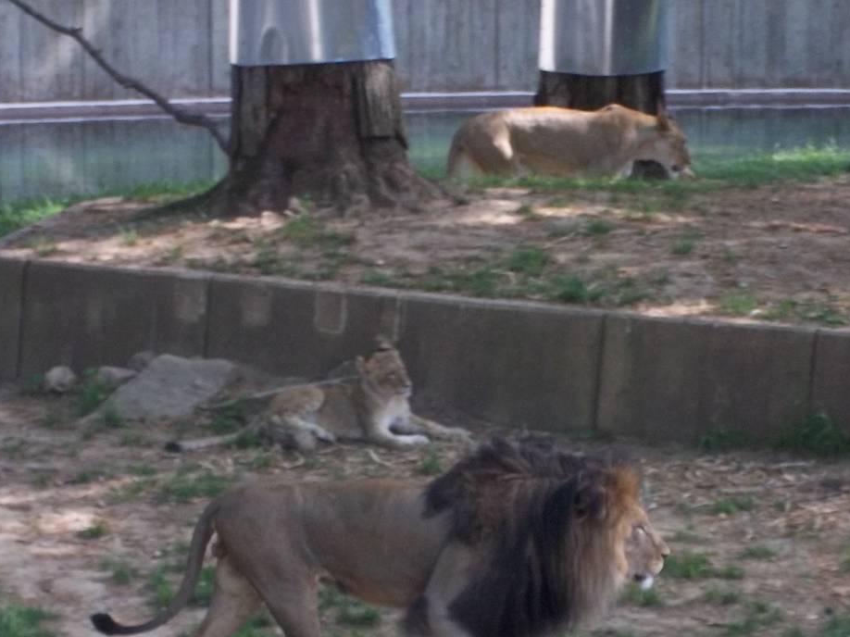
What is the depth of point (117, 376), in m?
29.150
